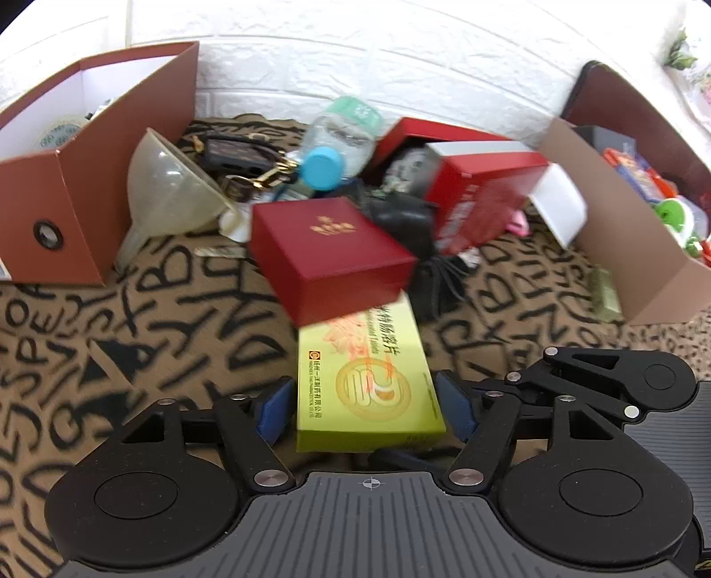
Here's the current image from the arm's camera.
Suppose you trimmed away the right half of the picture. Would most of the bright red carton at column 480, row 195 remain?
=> No
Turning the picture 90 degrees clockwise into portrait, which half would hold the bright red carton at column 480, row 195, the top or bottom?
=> Bottom
